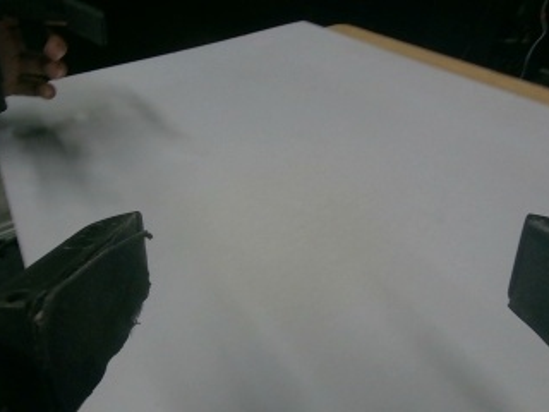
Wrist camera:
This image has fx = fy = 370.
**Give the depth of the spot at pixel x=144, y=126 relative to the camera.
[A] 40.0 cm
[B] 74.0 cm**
[A] 40.0 cm

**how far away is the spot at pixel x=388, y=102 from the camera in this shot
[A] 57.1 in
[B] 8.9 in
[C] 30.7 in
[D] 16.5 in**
[D] 16.5 in

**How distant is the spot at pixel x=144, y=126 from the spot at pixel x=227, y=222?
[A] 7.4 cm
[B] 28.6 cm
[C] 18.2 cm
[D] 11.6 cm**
[C] 18.2 cm

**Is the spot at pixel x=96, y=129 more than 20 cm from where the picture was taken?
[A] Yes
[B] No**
[A] Yes

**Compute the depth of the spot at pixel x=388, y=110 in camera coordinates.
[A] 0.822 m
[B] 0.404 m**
[B] 0.404 m

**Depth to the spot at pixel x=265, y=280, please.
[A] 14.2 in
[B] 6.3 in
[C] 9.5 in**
[C] 9.5 in

